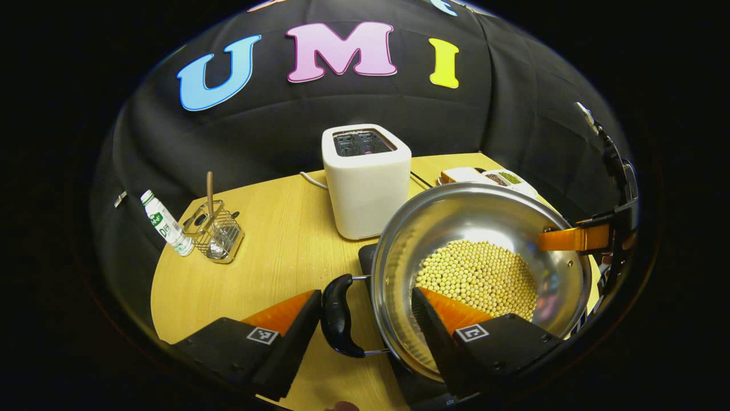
Does the gap between the lens and the steel pot at column 485, row 228 exceed 37 centimeters?
no
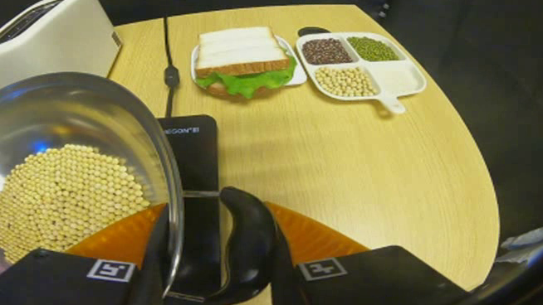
Does the gap between the lens and the point at column 349, row 168 exceed 13 centimeters?
yes
